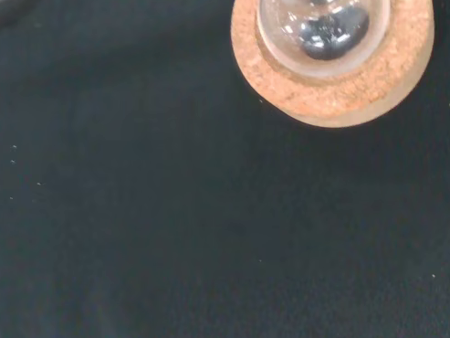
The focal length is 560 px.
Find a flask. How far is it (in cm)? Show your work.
Position in the image: (319, 12)
Opposite edges: (259, 2), (389, 2)
Apparent span = 389 - 259 = 130 px
Actual span ~ 4.9 cm
Distance from the camera = focal length * actual span / apparent span = 560 * 4.9 / 130 = 21.1 cm
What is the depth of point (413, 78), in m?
0.220
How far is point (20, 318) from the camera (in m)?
0.287
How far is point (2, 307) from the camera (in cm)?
29.2
